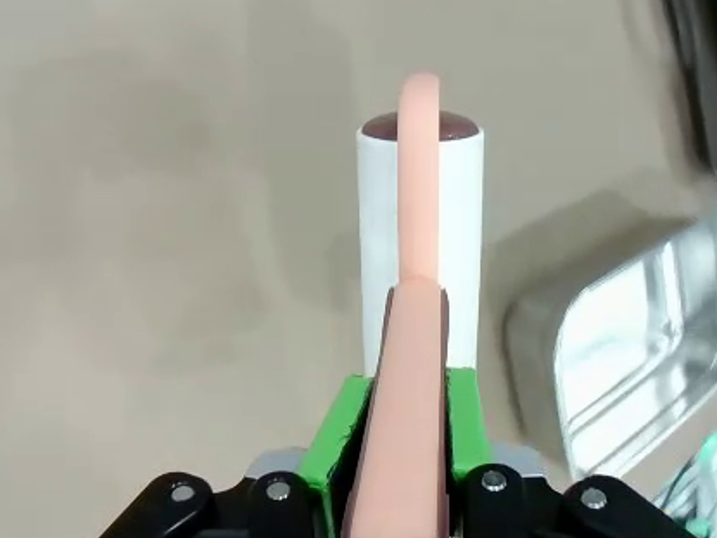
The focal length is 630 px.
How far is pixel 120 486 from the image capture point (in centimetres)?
27.2

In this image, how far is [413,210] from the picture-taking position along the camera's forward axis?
17.5 centimetres

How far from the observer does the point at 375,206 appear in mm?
200

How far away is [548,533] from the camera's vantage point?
99 millimetres

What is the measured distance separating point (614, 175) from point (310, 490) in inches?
13.58

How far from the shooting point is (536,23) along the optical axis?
34.3cm

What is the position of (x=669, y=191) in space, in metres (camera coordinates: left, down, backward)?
(-0.227, -0.056, -0.418)

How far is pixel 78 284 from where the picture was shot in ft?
0.833

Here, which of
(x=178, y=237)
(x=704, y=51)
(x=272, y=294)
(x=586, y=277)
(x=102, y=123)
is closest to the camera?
(x=102, y=123)

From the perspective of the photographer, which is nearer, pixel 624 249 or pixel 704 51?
pixel 624 249

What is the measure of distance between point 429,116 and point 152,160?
14.2 centimetres

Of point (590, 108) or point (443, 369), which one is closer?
point (443, 369)

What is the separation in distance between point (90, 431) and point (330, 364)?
123 mm

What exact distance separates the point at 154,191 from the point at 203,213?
2.4cm

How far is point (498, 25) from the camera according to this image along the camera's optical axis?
0.331 m

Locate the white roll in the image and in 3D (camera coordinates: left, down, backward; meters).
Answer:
[462, 232], at (-0.033, -0.011, -0.196)

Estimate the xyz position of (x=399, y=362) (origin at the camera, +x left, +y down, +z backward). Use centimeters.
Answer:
(-1.0, 2.2, -14.6)

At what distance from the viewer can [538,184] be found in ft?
1.177
